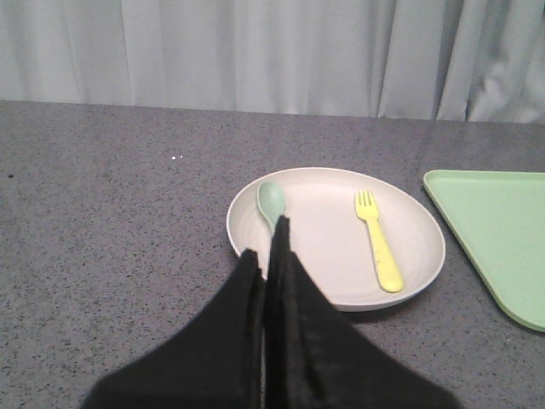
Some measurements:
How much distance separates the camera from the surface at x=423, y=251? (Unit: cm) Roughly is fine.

44 cm

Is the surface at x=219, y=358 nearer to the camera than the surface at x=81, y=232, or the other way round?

the surface at x=219, y=358

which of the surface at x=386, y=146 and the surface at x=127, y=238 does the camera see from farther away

the surface at x=386, y=146

